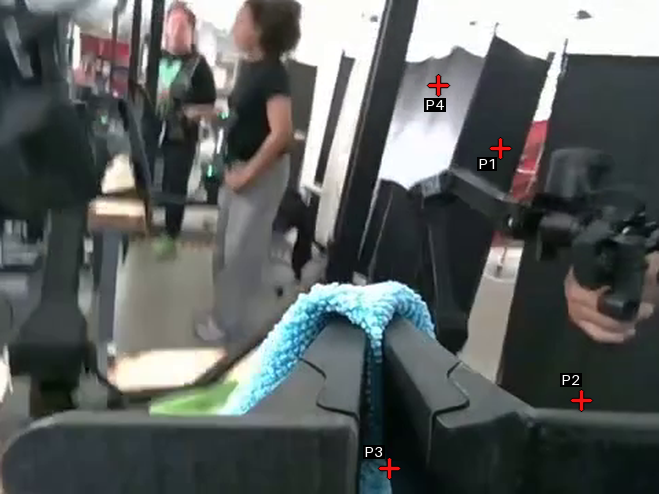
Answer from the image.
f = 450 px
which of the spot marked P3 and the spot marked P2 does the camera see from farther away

spot marked P2

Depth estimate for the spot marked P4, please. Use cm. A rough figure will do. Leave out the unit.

285

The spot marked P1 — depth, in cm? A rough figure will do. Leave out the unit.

215

